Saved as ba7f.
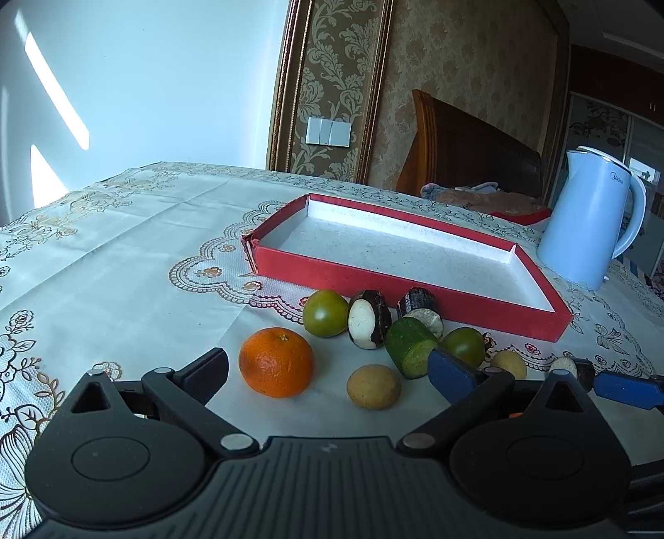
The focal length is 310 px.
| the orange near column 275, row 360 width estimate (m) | 0.043 |
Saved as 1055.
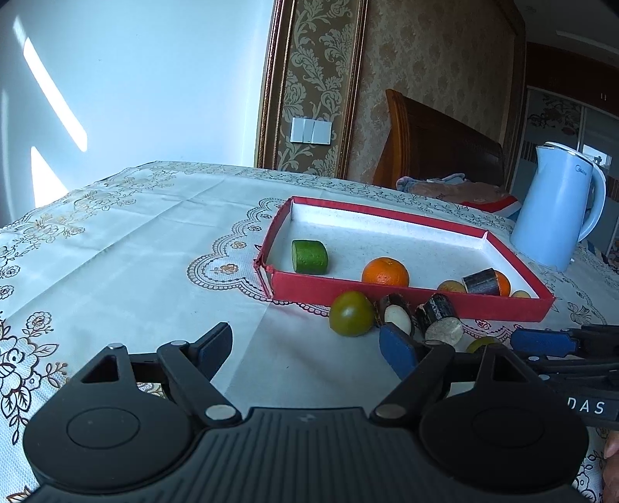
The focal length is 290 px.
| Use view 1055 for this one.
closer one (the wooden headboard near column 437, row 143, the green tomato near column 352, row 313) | green tomato |
